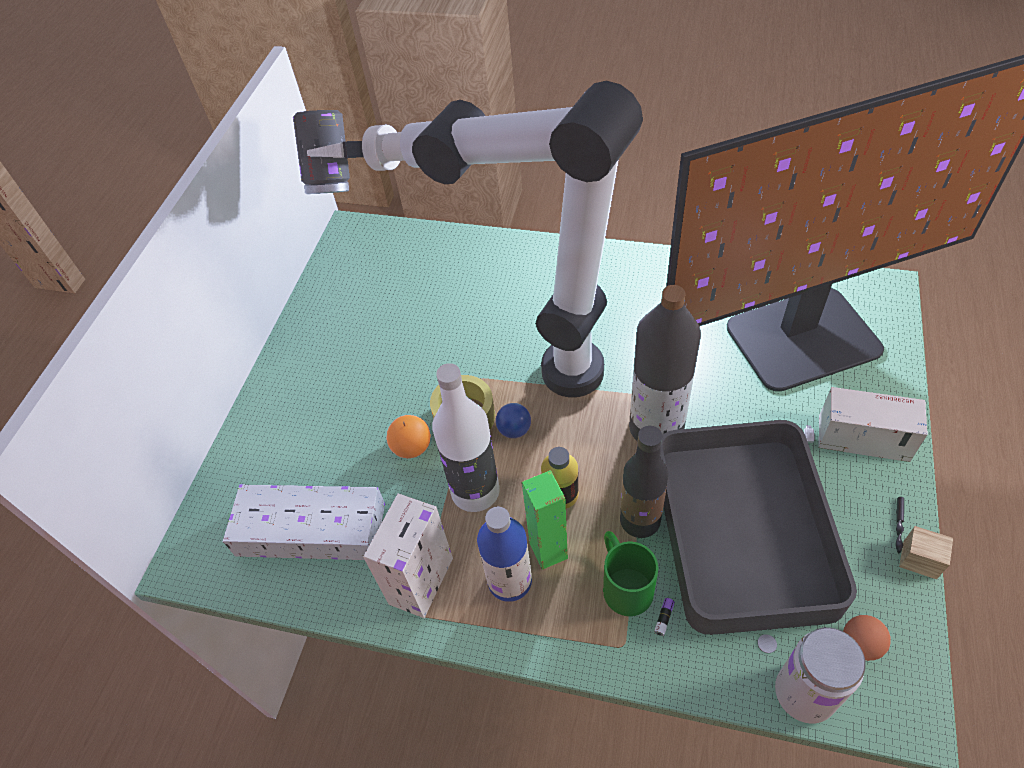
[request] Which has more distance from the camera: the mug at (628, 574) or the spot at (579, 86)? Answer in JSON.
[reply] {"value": "spot at (579, 86)"}
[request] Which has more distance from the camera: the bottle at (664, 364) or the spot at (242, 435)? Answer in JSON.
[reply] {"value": "spot at (242, 435)"}
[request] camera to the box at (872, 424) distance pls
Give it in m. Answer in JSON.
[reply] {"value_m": 1.17}
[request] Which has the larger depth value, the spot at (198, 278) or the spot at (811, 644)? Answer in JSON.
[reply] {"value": "spot at (198, 278)"}
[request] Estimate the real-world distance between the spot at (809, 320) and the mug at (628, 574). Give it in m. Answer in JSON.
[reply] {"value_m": 0.54}
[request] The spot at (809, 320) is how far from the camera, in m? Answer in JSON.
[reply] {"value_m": 1.34}
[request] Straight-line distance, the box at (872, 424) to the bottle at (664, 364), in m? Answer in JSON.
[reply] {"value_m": 0.34}
